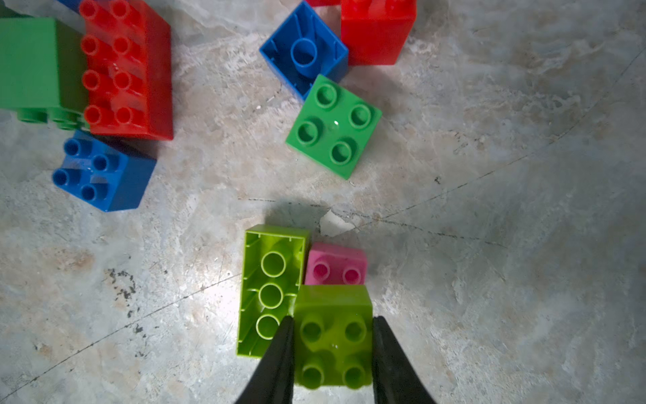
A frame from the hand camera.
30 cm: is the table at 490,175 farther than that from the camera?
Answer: No.
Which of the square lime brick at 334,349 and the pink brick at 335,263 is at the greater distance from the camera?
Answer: pink brick
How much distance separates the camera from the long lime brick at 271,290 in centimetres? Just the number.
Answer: 12.6
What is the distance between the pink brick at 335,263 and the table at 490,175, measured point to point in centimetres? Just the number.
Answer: 10.5
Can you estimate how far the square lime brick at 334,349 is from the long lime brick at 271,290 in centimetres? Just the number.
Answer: 5.2
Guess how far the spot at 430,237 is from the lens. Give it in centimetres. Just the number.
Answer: 14.0
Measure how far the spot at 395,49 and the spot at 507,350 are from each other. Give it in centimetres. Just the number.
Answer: 18.2
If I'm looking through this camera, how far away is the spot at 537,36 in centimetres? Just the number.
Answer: 13.3
